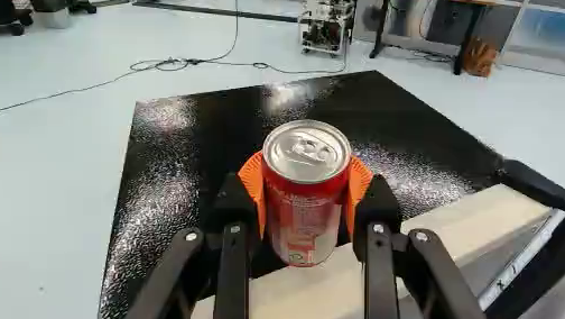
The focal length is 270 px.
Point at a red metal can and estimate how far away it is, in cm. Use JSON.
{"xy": [306, 153], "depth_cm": 17.5}
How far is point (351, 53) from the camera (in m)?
3.160
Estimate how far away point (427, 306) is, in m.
0.112
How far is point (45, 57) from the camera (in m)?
2.417
